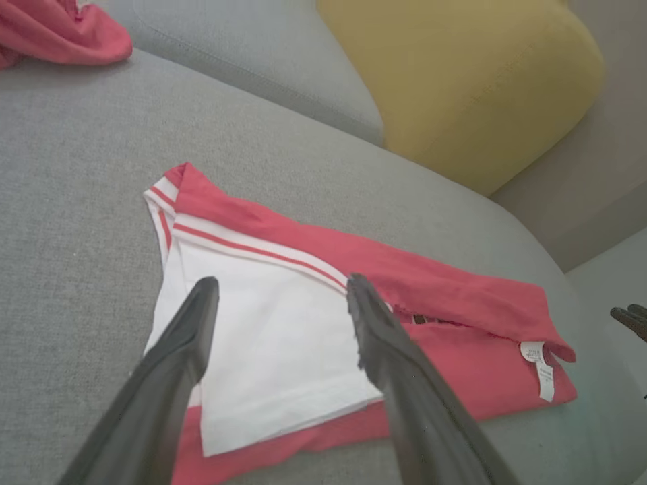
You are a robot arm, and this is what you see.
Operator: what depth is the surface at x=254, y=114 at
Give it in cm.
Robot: 36.1 cm
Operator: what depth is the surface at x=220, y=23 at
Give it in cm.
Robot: 54.2 cm
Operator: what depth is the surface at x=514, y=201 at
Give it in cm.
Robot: 87.4 cm
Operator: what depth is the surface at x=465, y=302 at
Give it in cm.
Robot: 30.4 cm
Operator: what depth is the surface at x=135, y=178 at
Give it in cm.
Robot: 21.0 cm
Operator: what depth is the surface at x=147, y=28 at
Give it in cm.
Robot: 46.2 cm
